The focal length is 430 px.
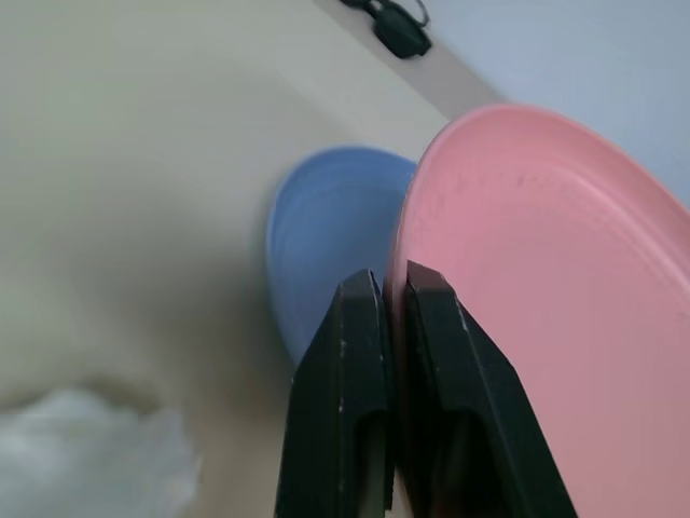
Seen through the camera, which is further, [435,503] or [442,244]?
[442,244]

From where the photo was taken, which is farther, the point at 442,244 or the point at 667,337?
the point at 667,337

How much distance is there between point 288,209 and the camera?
0.712ft

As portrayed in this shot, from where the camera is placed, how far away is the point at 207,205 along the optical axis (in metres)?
0.211

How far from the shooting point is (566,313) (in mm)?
159

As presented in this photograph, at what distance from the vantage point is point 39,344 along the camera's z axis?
0.461ft

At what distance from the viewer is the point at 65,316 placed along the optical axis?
0.150 metres

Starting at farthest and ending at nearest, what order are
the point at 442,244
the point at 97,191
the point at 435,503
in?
the point at 97,191 → the point at 442,244 → the point at 435,503

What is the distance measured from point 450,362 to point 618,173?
176 mm

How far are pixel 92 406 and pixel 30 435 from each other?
0.061 feet

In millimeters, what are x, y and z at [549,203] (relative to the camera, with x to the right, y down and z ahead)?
(88, -22, 179)

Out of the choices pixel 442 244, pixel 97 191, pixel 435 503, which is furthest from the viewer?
pixel 97 191

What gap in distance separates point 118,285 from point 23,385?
0.047 meters

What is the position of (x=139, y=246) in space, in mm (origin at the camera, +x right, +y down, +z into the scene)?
(-86, -4, 180)

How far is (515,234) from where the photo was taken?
16.1 cm

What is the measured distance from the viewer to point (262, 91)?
295 mm

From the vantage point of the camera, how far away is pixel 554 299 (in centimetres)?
15.8

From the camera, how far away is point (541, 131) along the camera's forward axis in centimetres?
17.4

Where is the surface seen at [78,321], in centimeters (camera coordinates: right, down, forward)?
(-9.5, 2.4, 15.1)

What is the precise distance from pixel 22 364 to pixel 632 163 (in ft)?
0.836

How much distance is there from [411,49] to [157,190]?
1.207 ft

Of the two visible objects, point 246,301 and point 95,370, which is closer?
point 95,370

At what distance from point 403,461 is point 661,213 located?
0.635ft
